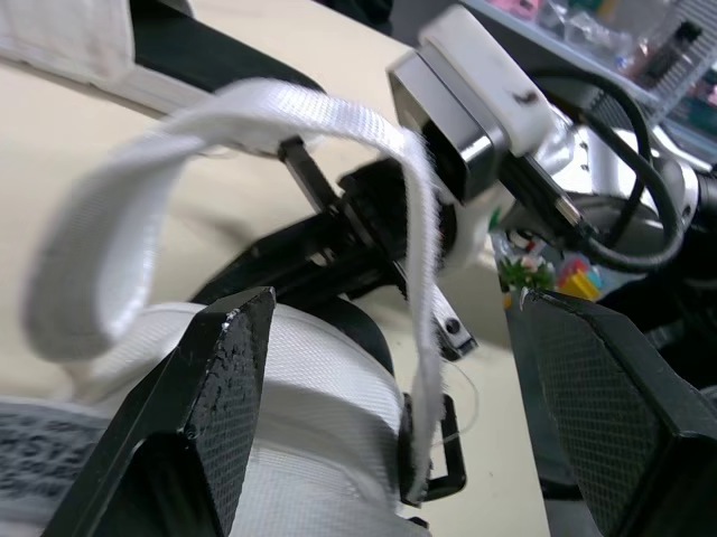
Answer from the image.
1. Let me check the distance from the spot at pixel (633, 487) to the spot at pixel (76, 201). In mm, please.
around 92 millimetres
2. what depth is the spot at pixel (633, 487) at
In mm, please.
around 63 millimetres
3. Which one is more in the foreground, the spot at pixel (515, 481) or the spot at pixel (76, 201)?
the spot at pixel (76, 201)
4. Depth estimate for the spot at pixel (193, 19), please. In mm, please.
around 309 millimetres
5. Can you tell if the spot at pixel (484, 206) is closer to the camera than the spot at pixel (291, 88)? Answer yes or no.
no
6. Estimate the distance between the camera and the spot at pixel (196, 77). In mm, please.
around 261 millimetres
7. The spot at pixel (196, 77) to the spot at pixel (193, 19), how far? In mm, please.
around 81 millimetres
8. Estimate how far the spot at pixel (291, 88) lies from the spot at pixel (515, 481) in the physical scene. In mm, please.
around 196 millimetres
